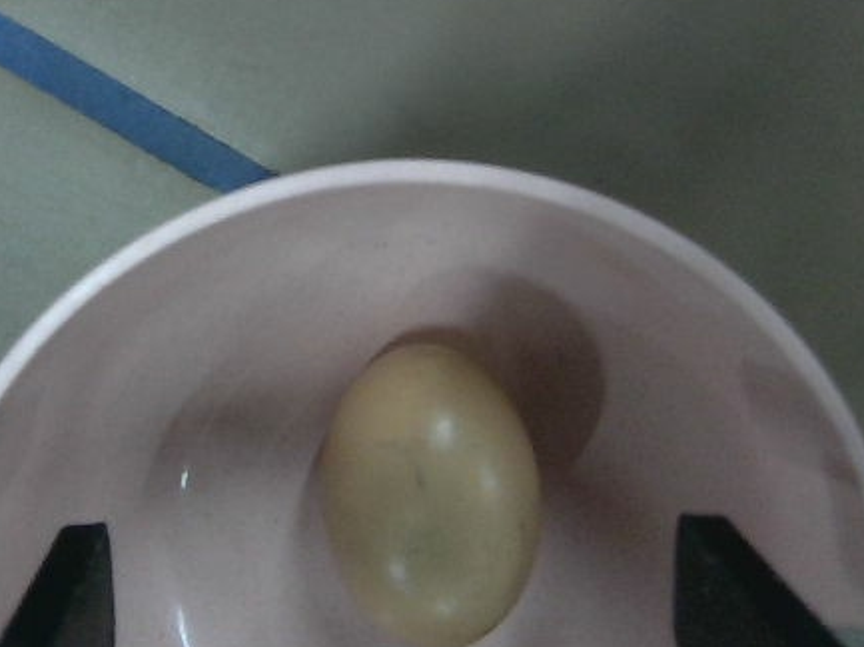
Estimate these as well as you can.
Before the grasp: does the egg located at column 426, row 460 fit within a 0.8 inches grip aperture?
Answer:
No
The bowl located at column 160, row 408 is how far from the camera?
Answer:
18.9 centimetres
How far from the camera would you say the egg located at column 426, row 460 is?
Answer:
16.9 centimetres
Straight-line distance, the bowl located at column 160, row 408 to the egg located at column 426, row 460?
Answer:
5.6 centimetres
